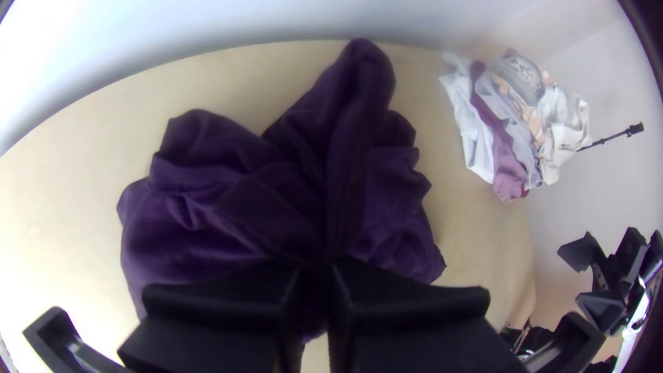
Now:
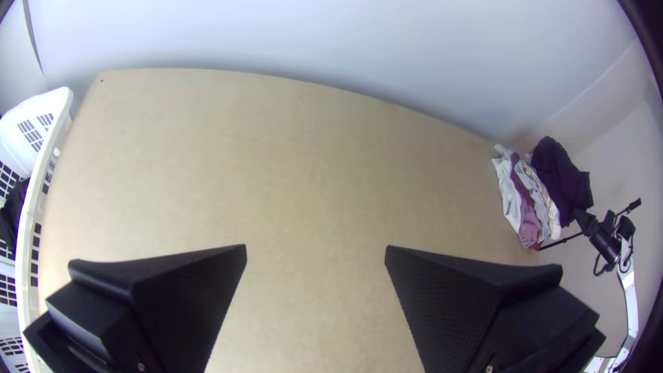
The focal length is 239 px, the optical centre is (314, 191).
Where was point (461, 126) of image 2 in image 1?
[390, 35]
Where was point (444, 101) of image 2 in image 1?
[344, 7]
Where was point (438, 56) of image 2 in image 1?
out of view
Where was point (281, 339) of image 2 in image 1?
out of view
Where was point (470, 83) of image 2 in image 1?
out of view
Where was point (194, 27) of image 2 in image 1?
out of view
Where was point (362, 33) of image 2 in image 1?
out of view
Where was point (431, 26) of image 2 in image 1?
out of view
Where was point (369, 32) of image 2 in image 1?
out of view
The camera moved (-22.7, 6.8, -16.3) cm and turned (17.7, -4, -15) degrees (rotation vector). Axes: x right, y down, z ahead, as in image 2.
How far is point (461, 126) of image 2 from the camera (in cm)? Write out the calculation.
In image 1: (390, 35)
Lens distortion: too large to triangulate
Estimated depth ≈ 71.4 cm
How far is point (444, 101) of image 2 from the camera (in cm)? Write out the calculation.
In image 1: (344, 7)
Lens distortion: too large to triangulate
Estimated depth ≈ 60.0 cm
